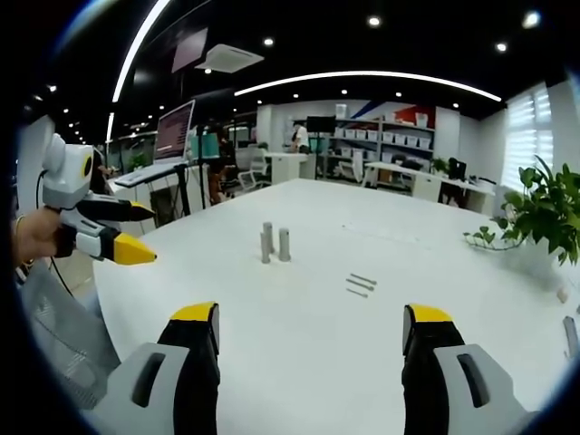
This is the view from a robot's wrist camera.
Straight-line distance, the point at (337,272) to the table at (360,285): 5 centimetres.
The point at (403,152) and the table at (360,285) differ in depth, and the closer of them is the table at (360,285).
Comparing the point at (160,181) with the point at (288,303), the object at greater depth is the point at (160,181).
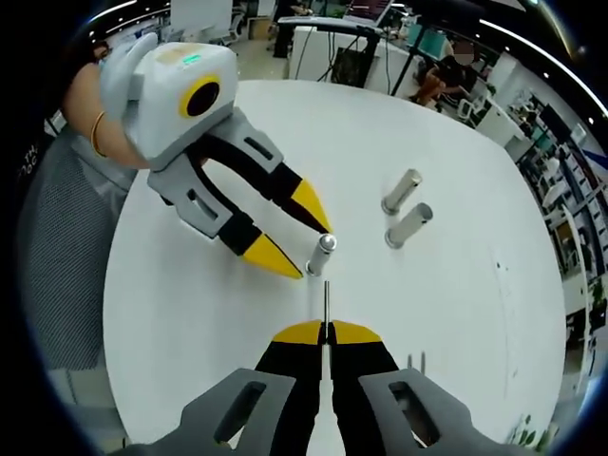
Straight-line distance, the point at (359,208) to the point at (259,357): 19 centimetres.
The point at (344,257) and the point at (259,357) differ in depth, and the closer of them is the point at (259,357).
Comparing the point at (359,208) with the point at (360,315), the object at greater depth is the point at (359,208).
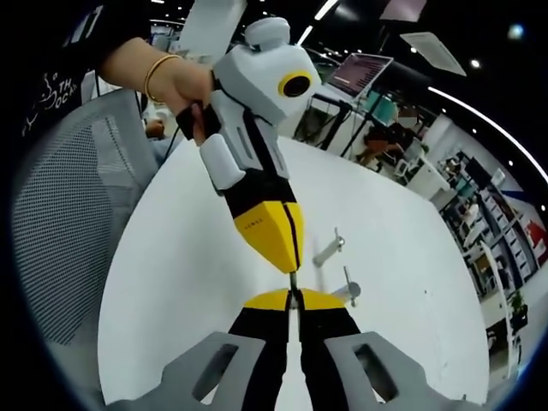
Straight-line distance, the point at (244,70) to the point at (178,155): 29 centimetres.
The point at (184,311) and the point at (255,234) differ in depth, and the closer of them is the point at (255,234).
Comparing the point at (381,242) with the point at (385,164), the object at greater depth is the point at (385,164).
